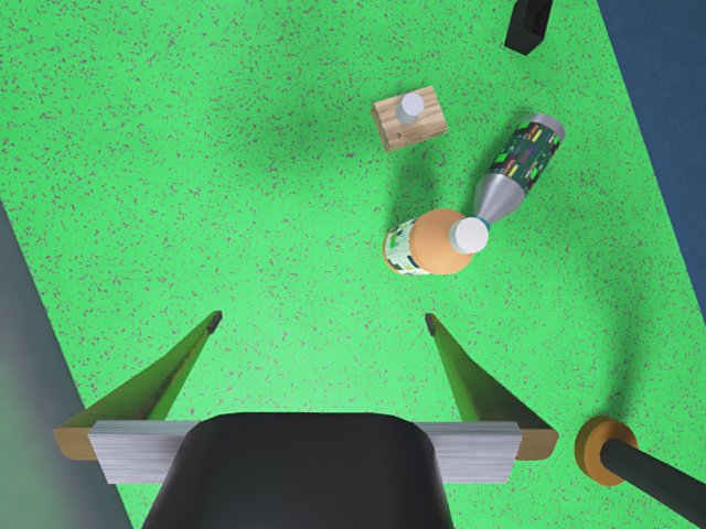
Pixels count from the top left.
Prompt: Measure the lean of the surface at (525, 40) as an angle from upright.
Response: roughly 0 degrees

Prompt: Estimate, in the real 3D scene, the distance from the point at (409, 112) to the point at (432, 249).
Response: roughly 19 cm

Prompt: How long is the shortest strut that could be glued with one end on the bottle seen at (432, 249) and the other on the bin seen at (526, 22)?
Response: roughly 29 cm

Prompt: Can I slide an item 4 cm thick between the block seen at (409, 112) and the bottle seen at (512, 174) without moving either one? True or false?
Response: true

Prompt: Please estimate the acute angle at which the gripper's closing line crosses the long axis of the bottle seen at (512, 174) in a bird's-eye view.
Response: roughly 54 degrees

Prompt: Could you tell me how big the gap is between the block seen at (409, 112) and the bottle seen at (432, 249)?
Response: roughly 10 cm

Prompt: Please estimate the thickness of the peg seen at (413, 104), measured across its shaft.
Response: roughly 3 cm

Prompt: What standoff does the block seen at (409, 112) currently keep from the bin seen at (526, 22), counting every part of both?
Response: roughly 14 cm

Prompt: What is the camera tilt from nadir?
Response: roughly 11 degrees

